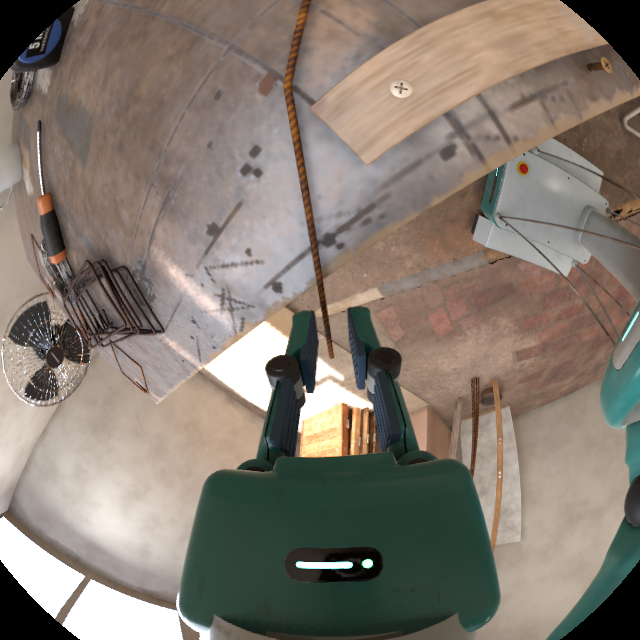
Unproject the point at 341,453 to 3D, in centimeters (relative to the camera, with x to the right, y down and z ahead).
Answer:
(16.4, 101.9, 164.4)

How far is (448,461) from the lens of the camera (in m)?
0.05

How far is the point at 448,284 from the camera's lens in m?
1.03

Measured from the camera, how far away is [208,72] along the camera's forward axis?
0.220 ft

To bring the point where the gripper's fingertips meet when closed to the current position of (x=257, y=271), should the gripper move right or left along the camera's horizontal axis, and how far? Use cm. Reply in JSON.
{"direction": "left", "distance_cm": 4.7}

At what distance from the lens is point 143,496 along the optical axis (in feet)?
4.50

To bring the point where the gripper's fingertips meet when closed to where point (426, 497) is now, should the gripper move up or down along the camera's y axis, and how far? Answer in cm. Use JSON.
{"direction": "down", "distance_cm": 2.7}

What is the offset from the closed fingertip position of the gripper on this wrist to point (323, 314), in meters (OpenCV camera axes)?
(-0.005, -0.015, 0.017)

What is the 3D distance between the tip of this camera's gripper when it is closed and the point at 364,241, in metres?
0.06

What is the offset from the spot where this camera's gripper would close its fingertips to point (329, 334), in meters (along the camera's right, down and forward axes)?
(-0.001, -0.001, 0.028)

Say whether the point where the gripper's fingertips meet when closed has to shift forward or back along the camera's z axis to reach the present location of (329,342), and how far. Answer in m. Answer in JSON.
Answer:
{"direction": "forward", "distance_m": 0.033}

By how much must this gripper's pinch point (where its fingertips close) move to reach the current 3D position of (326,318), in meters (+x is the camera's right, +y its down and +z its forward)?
(-0.003, -0.012, 0.019)

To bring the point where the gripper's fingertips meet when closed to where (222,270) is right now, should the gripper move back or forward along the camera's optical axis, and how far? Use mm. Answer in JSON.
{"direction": "forward", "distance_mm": 19}

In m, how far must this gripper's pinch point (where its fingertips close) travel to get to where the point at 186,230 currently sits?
0.12

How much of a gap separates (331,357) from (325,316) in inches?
1.58

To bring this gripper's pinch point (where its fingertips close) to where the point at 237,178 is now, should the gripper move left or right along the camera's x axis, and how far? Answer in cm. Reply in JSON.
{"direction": "left", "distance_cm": 5.2}

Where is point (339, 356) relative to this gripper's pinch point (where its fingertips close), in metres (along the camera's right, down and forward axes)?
(0.120, 0.226, 1.418)

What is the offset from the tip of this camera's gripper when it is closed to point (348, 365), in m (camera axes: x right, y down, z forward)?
(0.184, 0.294, 1.457)
